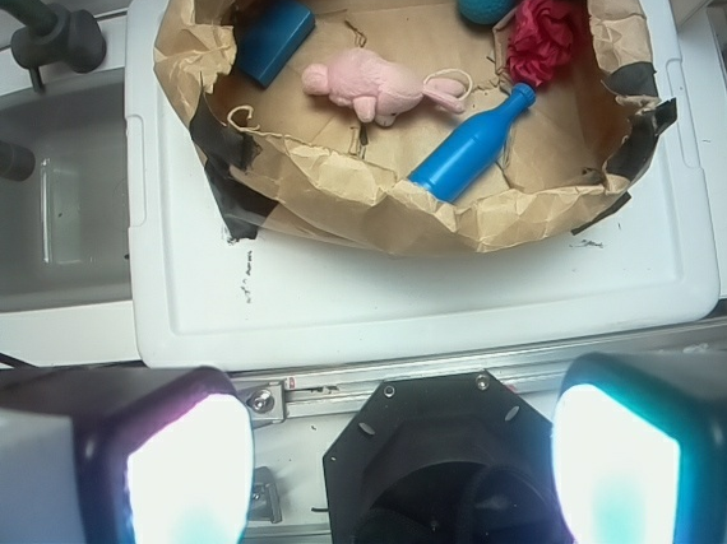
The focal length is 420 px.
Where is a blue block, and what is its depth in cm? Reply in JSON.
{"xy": [271, 41], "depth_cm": 29.8}
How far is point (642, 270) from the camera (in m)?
0.29
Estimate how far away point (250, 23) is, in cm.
30.2
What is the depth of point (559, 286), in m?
0.29
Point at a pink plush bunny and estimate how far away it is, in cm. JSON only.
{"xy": [359, 79], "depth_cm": 27.3}
